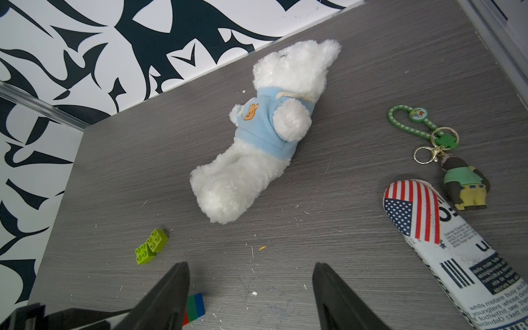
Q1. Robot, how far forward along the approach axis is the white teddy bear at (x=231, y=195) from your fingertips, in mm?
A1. 120 mm

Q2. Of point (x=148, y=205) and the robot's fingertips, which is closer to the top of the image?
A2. point (x=148, y=205)

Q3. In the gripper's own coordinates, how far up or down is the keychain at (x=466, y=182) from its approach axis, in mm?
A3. down: 25 mm

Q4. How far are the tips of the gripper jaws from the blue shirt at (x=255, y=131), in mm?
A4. 211 mm

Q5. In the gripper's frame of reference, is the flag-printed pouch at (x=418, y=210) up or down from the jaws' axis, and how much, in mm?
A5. down: 53 mm

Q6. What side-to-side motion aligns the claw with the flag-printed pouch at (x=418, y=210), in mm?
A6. right: 194 mm

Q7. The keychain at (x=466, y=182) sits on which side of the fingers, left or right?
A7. right

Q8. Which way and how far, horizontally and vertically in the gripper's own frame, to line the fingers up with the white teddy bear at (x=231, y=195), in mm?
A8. left: 28 mm, down: 39 mm

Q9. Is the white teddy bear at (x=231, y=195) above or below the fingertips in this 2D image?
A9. above

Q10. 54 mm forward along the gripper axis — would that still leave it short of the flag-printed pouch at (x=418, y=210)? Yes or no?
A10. yes

